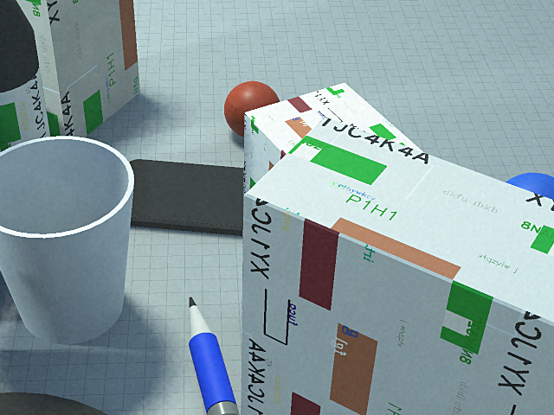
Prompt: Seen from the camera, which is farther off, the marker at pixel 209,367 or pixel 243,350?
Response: The marker at pixel 209,367.

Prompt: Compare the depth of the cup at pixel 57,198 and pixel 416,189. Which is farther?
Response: The cup at pixel 57,198.

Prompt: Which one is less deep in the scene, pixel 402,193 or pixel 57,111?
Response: Pixel 402,193.

